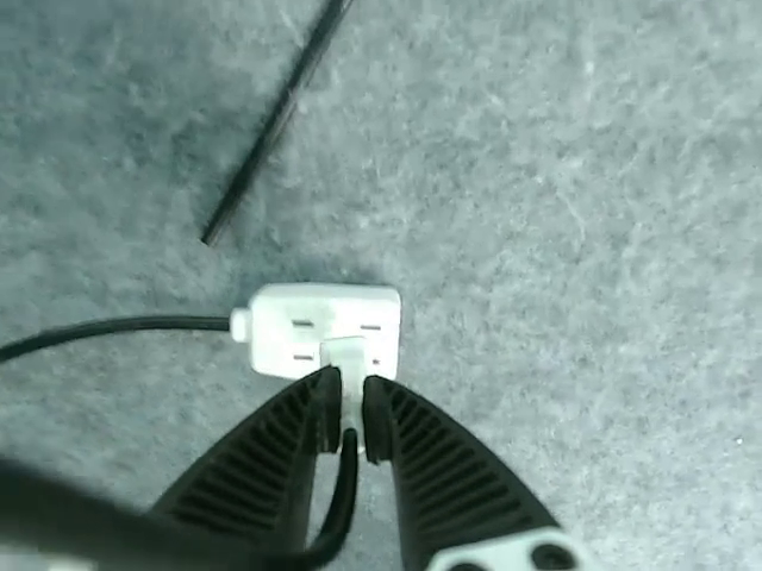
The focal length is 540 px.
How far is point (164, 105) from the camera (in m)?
0.169
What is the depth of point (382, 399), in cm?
11.9
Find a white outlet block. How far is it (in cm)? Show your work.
Position in the image: (287, 320)
Edge pixels: (231, 331), (399, 331)
Apparent span = 399 − 231 = 168 px
Real span ≈ 5.6 cm
Depth = focal length × real span ÷ apparent span = 540 × 5.6 ÷ 168 = 18.0 cm
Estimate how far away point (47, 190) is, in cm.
17.8
